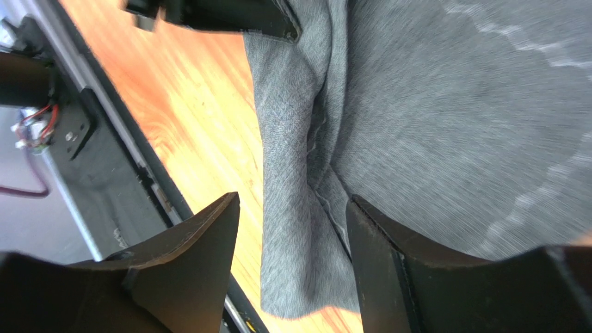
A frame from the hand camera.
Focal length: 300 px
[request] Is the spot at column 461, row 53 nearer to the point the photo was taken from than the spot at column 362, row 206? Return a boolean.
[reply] False
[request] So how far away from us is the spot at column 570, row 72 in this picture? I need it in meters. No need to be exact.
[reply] Roughly 0.16 m
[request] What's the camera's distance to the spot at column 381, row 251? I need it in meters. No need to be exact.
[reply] Roughly 0.09 m
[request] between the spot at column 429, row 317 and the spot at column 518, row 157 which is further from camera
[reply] The spot at column 518, row 157
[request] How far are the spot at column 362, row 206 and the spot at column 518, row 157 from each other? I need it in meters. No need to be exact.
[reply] Roughly 0.11 m
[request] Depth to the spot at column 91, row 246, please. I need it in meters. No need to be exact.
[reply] Roughly 0.37 m
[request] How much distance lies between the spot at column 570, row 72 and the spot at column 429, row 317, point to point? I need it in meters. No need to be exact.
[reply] Roughly 0.17 m
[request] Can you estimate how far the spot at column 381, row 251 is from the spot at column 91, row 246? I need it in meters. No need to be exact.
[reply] Roughly 0.41 m
